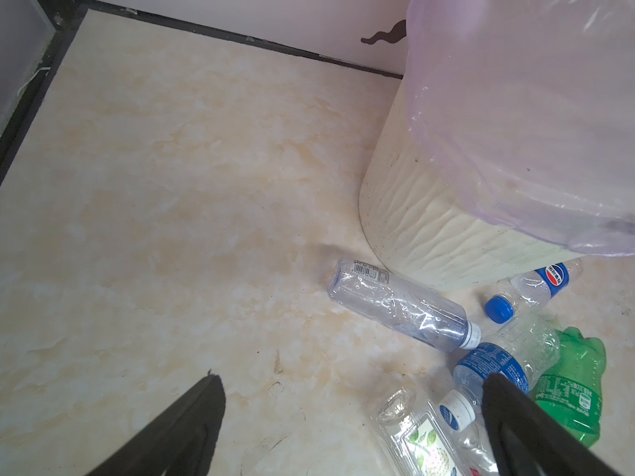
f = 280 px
[request] Is it false that the green bottle at column 566, row 393 sits left of the photo's centre?
A. yes
B. no
[reply] A. yes
[request] To make the white cap at column 457, row 410's bounding box enclose the green bottle at column 566, row 393 as well, do you extend it on the right or left side?
A. right
B. left
[reply] A. right
[request] From the middle of the image, which direction, right or left, should a sideways sweep go so that it reaches the border having never met the cream ribbed plastic bin at column 443, row 249?
A. right
B. left
[reply] B. left
